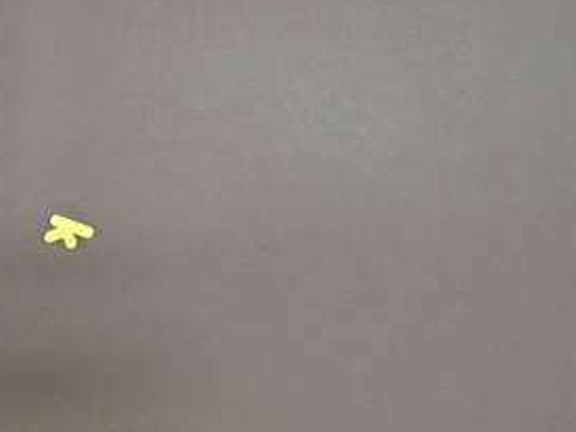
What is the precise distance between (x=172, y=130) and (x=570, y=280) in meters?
0.326

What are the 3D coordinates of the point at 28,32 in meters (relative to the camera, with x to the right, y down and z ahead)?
(-0.191, -0.136, 0.582)

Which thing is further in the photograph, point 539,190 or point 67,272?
point 539,190

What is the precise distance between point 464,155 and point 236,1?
0.205 m

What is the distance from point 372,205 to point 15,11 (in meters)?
0.302

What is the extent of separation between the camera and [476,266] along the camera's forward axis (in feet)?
2.114

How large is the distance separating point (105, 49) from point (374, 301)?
0.278 meters

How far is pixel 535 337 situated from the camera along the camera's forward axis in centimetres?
65.5

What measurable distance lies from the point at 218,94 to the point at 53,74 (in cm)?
12.3

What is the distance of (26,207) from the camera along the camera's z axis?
1.939ft

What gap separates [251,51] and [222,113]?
5.0 centimetres

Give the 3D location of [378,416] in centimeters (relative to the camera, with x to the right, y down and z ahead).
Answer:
(7.0, 15.8, 64.3)

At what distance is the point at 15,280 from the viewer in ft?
1.947

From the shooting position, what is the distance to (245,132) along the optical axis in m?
0.611

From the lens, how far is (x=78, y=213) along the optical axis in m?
0.597

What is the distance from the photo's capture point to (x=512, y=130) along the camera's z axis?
2.101ft

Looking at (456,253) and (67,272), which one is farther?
(456,253)

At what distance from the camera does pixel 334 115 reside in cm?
62.0

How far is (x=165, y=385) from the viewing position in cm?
61.6

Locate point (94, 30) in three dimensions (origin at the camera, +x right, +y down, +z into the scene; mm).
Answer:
(-142, -137, 590)
